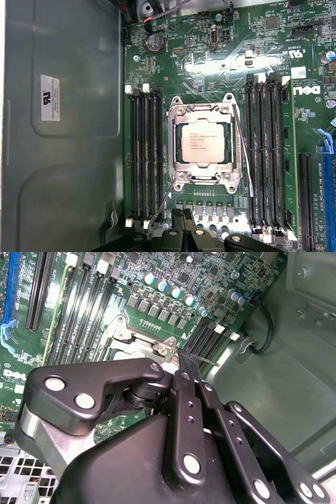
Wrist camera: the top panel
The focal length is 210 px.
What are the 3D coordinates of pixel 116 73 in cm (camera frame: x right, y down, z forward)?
(-5.8, -6.3, 23.4)

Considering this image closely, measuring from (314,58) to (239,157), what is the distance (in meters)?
0.120

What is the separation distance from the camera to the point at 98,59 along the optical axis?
201mm

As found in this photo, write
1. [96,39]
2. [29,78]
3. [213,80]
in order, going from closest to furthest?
[29,78], [96,39], [213,80]

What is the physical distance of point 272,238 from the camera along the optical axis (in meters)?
0.188

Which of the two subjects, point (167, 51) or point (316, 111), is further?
point (167, 51)

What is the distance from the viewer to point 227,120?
8.24 inches

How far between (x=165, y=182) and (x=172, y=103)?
0.087m

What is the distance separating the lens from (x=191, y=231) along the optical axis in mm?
106

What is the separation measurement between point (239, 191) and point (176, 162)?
70 millimetres

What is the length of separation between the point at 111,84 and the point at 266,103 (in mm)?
160

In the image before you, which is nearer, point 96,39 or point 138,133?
point 96,39

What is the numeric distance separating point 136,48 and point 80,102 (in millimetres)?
107

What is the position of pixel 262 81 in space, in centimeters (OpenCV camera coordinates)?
(8.9, -4.4, 19.5)

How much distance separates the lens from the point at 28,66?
0.405ft

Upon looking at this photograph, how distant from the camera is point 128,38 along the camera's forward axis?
241mm

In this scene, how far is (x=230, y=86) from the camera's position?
0.216 m

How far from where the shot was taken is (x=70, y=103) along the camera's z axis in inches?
6.28

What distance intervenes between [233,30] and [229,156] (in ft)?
0.434

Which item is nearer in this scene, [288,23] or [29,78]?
[29,78]

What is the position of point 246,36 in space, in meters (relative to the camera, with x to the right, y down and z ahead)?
(0.082, -0.096, 0.215)

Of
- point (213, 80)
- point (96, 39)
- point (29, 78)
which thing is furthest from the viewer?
point (213, 80)

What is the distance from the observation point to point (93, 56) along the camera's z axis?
0.629 feet
